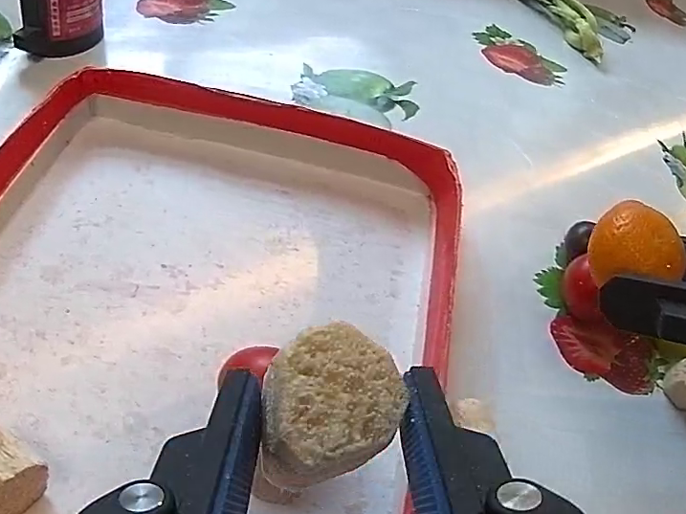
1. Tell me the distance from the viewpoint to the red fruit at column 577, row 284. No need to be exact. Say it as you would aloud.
Ten inches
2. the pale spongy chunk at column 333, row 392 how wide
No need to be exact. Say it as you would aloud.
One inch
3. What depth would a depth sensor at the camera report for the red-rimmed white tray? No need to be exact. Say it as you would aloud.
Ten inches
